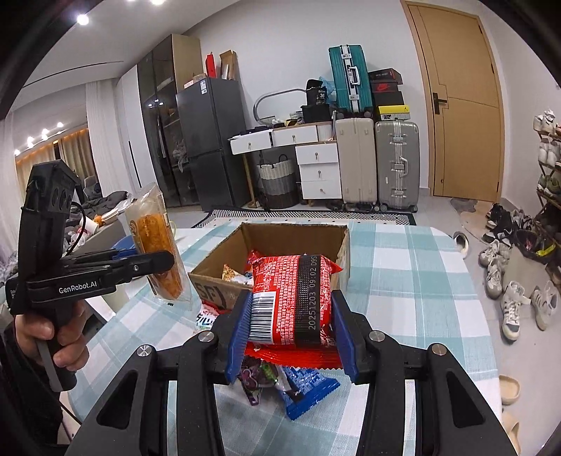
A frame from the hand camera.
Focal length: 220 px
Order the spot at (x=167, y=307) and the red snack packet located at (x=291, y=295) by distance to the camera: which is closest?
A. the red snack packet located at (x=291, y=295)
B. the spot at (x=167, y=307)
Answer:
A
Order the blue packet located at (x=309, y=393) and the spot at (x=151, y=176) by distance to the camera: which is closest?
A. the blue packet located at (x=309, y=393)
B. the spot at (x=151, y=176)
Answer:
A
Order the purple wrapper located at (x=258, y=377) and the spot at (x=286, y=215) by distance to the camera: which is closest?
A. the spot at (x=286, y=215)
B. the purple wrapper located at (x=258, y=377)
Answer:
B
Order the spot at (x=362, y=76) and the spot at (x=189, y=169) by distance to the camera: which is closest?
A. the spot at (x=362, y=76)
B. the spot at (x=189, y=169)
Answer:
A
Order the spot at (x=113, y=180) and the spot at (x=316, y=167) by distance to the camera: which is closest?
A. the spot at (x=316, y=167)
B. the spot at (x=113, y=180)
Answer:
A
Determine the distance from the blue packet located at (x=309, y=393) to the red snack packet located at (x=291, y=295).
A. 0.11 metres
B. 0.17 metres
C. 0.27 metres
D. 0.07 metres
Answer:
B
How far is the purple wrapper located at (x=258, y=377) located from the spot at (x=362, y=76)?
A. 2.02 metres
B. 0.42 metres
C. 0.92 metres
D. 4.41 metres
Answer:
A
